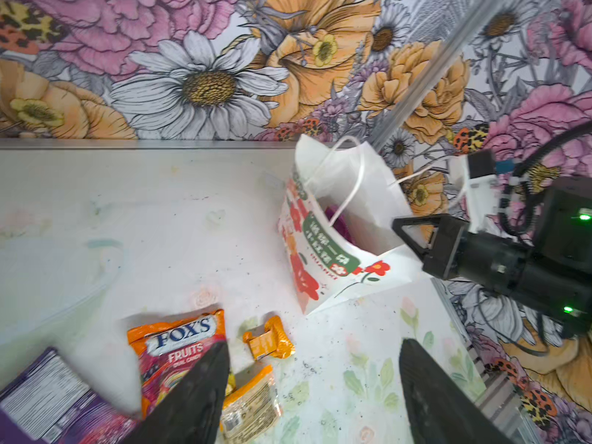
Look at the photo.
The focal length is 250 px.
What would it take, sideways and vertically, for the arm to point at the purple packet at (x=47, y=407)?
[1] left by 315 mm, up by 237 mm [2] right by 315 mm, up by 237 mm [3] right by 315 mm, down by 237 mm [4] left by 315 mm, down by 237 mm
4
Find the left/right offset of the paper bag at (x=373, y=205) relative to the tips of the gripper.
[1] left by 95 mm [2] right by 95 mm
2
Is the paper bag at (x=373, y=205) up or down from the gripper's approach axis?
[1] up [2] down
2
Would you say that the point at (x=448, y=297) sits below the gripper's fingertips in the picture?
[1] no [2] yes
1
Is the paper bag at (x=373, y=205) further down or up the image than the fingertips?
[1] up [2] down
1
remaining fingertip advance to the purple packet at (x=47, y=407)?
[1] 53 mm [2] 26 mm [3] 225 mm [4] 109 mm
4
